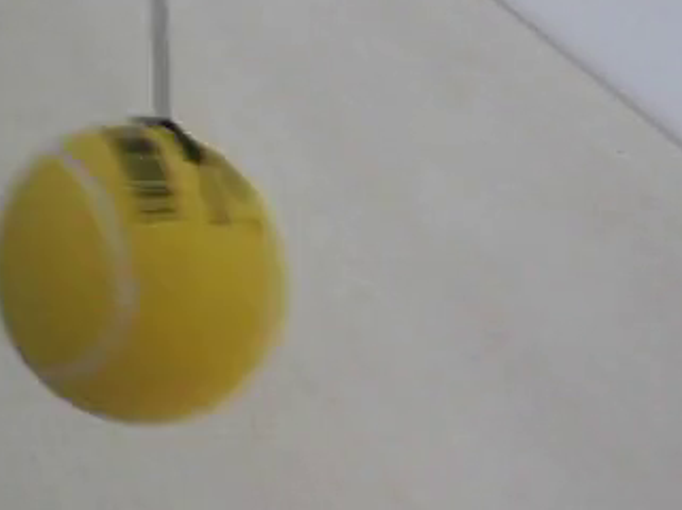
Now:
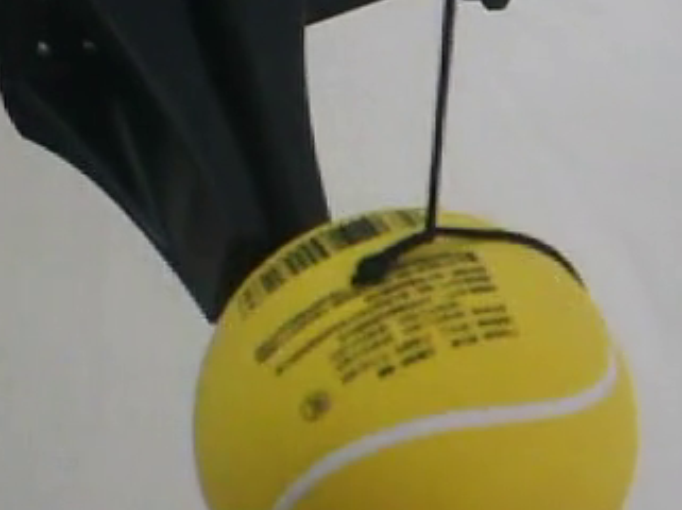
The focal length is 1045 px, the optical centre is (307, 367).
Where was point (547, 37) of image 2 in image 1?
out of view
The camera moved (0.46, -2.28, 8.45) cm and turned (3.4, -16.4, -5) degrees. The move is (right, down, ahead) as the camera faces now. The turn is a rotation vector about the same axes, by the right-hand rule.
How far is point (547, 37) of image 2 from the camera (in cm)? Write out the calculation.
Match in image 1: out of view, so can't triangulate
Depth ≈ 63.8 cm
